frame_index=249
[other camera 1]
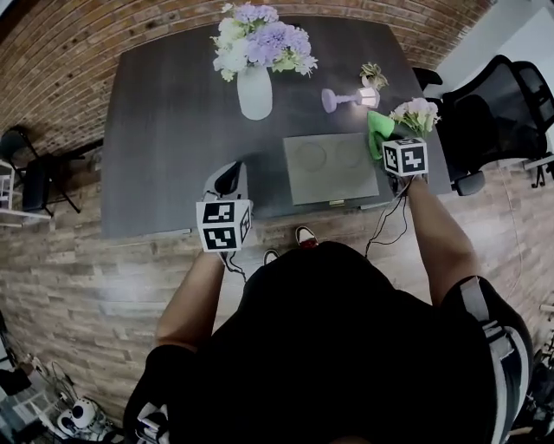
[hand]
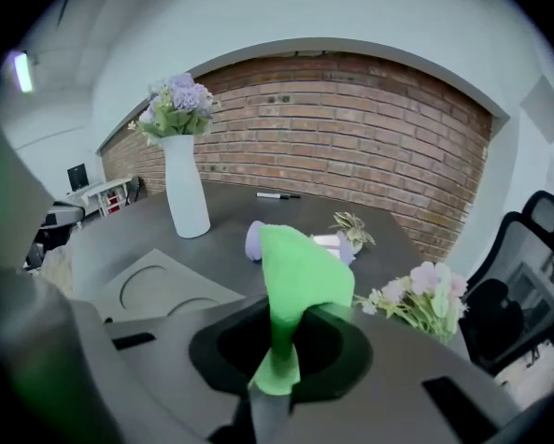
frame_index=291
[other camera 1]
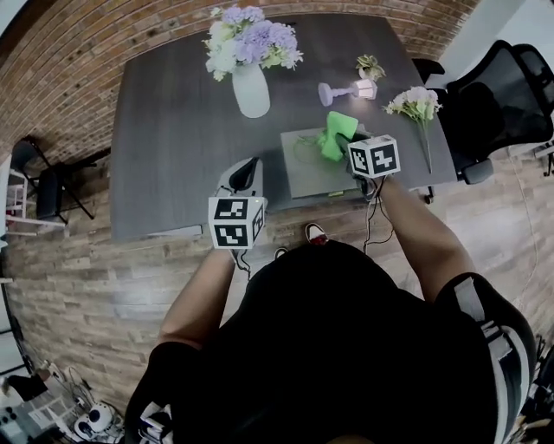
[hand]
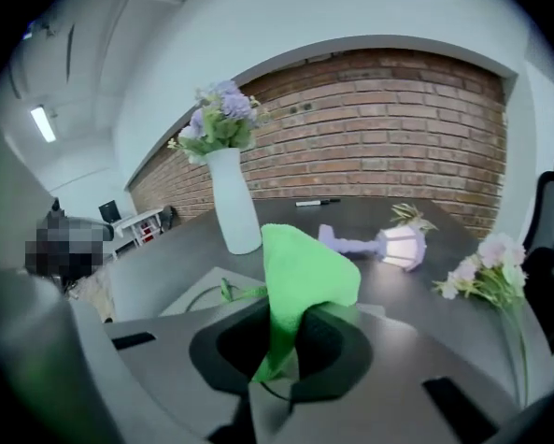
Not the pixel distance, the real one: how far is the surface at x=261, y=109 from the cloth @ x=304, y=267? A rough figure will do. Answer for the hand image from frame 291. Approximately 842 mm.
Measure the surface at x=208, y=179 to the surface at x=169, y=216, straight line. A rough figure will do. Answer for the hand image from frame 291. Approximately 834 mm.
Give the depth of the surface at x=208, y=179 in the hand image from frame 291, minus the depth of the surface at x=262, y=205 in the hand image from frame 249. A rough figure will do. 498 mm.
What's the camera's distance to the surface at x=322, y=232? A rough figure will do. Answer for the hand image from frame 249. Approximately 373 mm.
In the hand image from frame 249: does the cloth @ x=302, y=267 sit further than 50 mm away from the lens Yes.
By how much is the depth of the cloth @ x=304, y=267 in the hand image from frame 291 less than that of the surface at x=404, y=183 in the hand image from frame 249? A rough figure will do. 388 mm.
